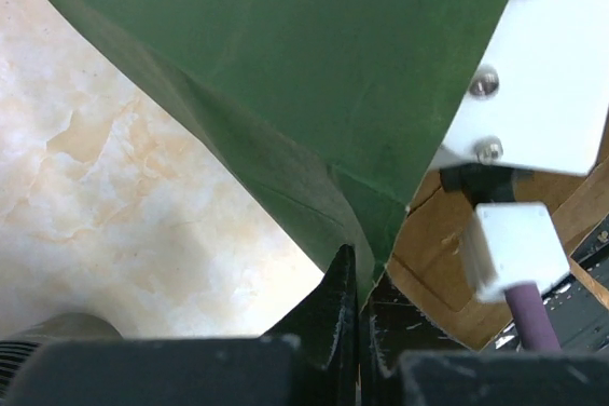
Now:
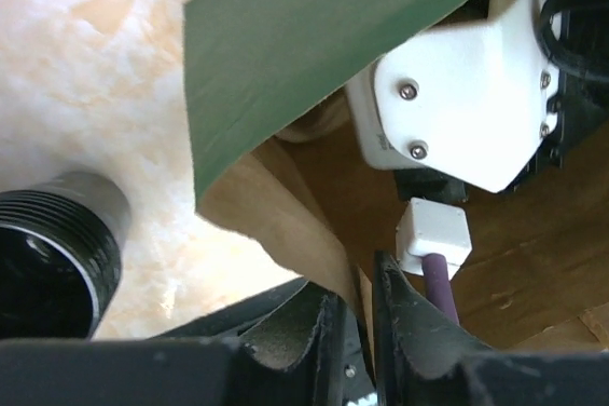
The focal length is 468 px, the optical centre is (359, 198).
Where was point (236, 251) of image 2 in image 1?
hidden
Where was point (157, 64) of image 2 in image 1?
[142, 182]
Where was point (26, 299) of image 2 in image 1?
out of view
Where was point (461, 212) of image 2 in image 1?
moved
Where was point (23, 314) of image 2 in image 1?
out of view
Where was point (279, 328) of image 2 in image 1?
on the gripper
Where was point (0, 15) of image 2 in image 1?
out of view
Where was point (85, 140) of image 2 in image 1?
[72, 278]
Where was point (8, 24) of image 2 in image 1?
out of view
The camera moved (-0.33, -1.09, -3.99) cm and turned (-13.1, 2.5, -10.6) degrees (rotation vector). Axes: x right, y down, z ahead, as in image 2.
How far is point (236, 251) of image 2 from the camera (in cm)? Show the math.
Match in image 1: hidden, so can't triangulate
Depth by eye ≈ 38.6 cm
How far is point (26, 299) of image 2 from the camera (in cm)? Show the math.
Match in image 1: out of view, so can't triangulate
Depth by eye ≈ 27.7 cm
